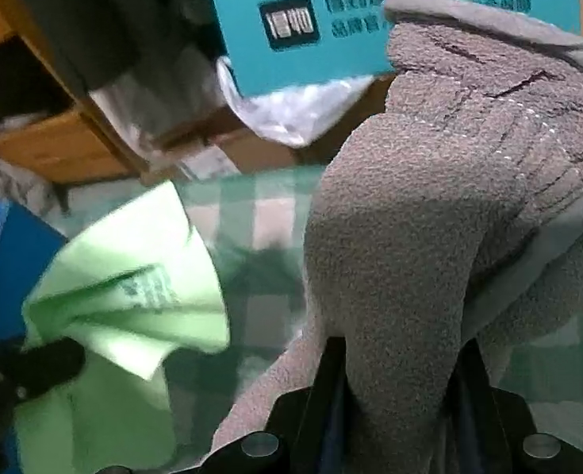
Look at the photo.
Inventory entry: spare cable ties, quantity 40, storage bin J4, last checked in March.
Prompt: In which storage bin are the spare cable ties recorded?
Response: Bin J4

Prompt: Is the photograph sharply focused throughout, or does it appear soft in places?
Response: Soft in places

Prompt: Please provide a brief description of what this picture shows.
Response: A bunched piece of grey fabric stands near dark gripper parts over a green checked surface, with a pale green sheet on the left and a teal object at the top.

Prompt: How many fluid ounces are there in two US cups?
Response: Two US cups contain 16 US fluid ounces.

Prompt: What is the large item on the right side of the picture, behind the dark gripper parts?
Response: A piece of grey fabric

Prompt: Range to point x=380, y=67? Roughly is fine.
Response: 44 centimeters

